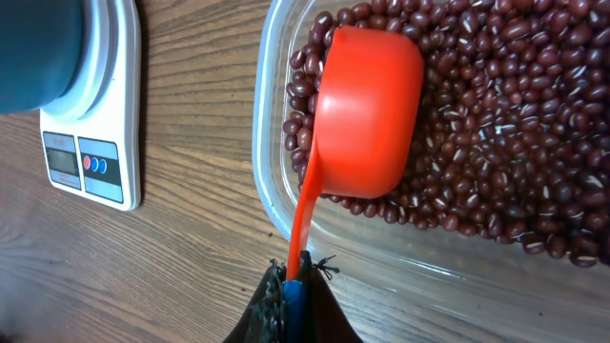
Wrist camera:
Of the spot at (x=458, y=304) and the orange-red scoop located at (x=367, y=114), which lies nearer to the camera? orange-red scoop located at (x=367, y=114)
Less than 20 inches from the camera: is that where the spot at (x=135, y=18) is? yep
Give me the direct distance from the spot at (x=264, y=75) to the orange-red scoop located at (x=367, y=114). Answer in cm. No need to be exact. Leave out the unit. 4
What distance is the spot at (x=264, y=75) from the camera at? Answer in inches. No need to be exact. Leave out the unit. 5
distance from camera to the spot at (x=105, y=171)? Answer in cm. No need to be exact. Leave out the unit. 28
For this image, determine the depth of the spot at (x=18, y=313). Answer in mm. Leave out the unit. 449
